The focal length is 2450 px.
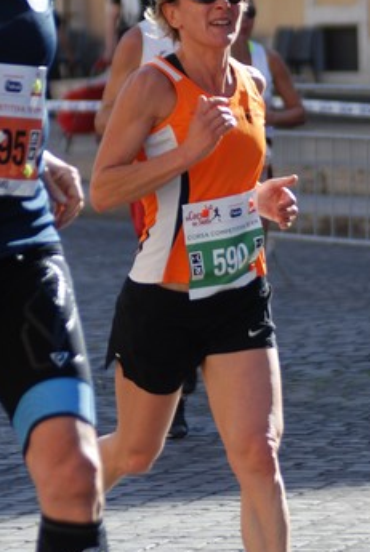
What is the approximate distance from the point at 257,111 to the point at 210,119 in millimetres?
405

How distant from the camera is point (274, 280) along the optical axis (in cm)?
1428

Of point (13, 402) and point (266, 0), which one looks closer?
point (13, 402)

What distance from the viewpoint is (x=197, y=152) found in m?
5.68

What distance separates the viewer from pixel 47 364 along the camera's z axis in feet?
16.5

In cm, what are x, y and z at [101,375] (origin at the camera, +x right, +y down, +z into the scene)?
(-37, 44, 1083)

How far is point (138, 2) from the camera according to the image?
2032cm

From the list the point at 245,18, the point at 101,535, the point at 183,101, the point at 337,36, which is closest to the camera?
the point at 101,535

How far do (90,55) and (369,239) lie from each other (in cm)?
2352

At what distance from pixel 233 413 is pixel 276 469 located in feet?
0.55

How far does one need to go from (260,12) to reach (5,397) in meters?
30.2

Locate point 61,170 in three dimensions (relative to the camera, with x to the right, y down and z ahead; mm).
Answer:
(-273, -234, 5430)

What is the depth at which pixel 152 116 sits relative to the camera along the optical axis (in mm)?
5891

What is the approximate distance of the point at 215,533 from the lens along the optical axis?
23.9 feet

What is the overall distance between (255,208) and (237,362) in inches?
16.0

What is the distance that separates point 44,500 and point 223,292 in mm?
1166

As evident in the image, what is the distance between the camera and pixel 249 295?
5944mm

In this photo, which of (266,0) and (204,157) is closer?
(204,157)

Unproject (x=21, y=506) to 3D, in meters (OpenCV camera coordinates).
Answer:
(-0.52, 0.74, 7.86)

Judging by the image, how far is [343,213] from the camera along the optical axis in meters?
14.7

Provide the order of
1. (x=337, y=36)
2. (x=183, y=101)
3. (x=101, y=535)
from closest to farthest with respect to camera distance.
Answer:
(x=101, y=535) → (x=183, y=101) → (x=337, y=36)

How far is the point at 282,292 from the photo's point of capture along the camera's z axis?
13798 mm

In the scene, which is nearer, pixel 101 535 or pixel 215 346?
pixel 101 535
